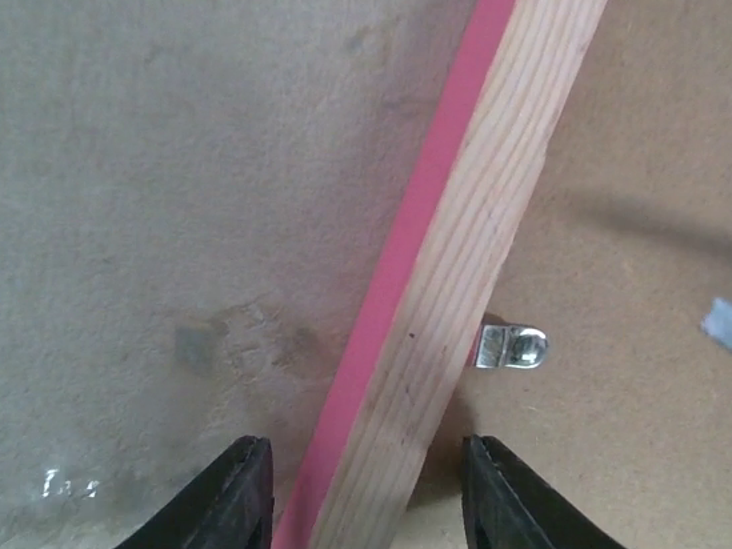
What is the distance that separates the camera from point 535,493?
2.66 inches

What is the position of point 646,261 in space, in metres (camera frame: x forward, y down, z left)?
(0.100, -0.002, -0.054)

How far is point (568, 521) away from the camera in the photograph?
0.061 m

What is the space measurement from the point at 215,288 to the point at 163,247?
11 mm

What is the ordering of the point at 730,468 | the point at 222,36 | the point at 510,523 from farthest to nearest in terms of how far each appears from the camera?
the point at 730,468 > the point at 222,36 > the point at 510,523

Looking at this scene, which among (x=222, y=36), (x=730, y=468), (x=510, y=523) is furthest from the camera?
(x=730, y=468)

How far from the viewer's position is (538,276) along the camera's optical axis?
96 mm

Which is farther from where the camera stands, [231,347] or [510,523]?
[231,347]

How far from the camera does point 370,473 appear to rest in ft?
0.274

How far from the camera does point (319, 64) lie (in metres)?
0.090

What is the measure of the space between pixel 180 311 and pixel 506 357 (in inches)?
2.31

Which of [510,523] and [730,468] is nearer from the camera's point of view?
[510,523]

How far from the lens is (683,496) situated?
107 mm

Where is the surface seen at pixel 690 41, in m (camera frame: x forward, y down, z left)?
(0.095, -0.042, -0.059)

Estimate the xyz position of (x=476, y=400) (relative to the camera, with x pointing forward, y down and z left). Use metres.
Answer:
(0.093, 0.023, -0.020)

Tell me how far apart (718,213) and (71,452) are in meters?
0.130

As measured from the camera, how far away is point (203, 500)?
0.067m

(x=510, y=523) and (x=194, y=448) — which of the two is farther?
(x=194, y=448)

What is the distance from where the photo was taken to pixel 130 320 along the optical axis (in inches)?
3.53

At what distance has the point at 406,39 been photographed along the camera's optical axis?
9.3cm

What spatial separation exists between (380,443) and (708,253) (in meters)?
0.076

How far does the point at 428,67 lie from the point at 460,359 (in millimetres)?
53

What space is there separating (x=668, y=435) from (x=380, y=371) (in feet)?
0.210
